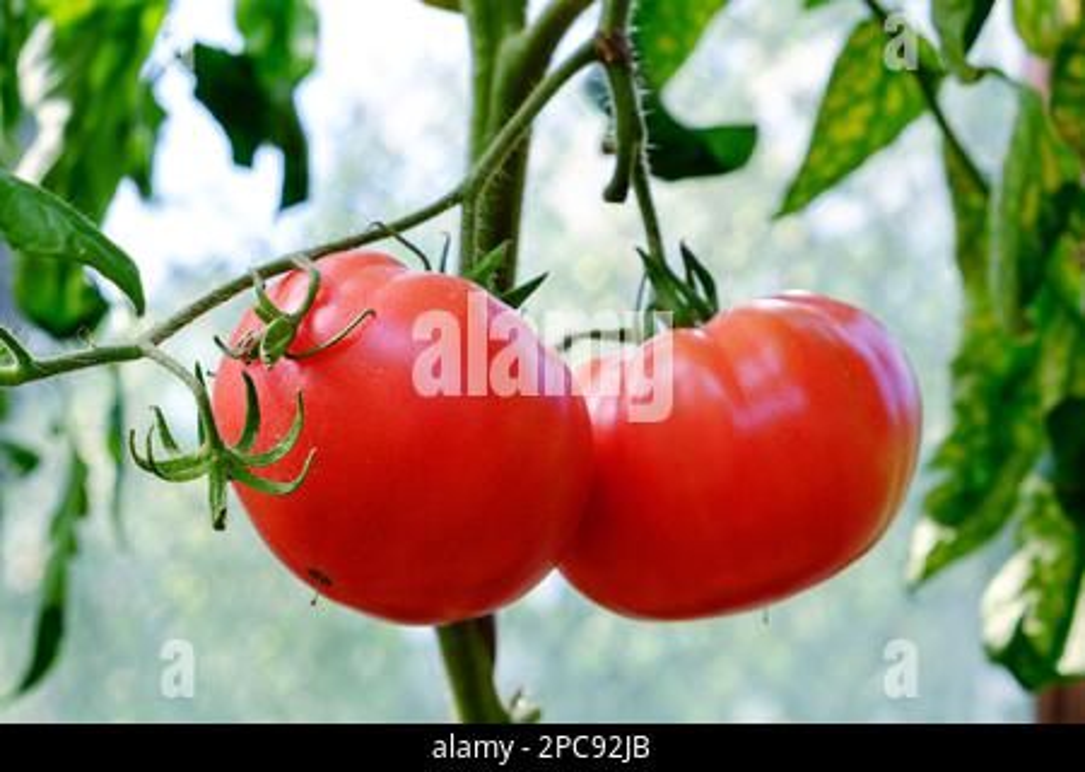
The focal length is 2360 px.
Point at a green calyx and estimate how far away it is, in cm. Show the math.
Location: (220, 452)
Endpoints: (131, 452), (314, 452)
Apparent span = 314 - 131 = 183 px
Actual span ≈ 3.5 cm
Depth = focal length * actual span / apparent span = 2360 * 3.5 / 183 = 45.1 cm
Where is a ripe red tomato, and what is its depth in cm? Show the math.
Location: (408, 452)
Endpoints: (273, 288), (524, 592)
Apparent span = sqrt((524 - 273)^2 + (592 - 288)^2) = 394 px
Actual span ≈ 8.1 cm
Depth = focal length * actual span / apparent span = 2360 * 8.1 / 394 = 48.5 cm
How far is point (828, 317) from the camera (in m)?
0.541
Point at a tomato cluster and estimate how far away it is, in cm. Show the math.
Location: (567, 457)
Endpoints: (225, 437), (915, 461)
Apparent span = sqrt((915 - 225)^2 + (461 - 437)^2) = 690 px
Actual span ≈ 15.2 cm
Depth = focal length * actual span / apparent span = 2360 * 15.2 / 690 = 52.0 cm
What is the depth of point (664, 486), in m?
0.522
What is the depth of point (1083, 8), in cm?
72.9
